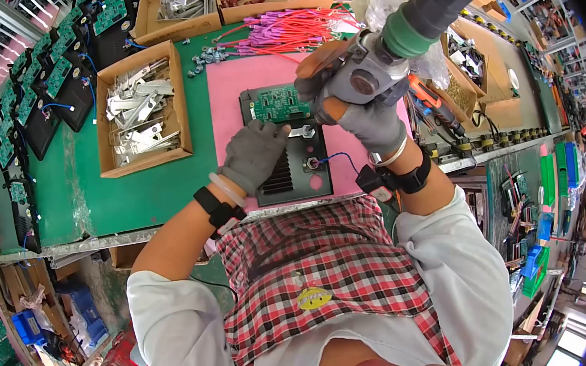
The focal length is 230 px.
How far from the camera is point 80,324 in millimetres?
654

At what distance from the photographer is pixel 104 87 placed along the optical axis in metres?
0.320

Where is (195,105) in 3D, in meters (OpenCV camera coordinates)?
(-0.173, -0.142, 0.370)

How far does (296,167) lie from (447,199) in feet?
0.806

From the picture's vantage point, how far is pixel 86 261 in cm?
88.7

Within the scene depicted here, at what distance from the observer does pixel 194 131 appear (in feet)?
1.214

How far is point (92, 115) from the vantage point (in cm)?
32.8

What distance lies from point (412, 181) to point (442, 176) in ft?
0.176

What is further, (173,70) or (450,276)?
(173,70)

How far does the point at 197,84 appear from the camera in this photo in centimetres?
37.2

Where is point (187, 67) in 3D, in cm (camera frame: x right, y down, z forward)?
(-19.7, -22.5, 36.9)

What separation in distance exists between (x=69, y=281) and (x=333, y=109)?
1.689 m

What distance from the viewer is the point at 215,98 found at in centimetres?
37.7

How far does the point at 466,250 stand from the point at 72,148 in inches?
27.78

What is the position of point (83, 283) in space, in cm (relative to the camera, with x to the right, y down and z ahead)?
(-126.8, 61.6, 86.0)

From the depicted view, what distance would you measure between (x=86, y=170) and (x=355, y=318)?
1.746 ft

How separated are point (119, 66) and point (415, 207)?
1.830 ft

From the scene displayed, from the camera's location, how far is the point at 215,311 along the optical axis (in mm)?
290

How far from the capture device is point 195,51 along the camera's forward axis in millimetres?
374
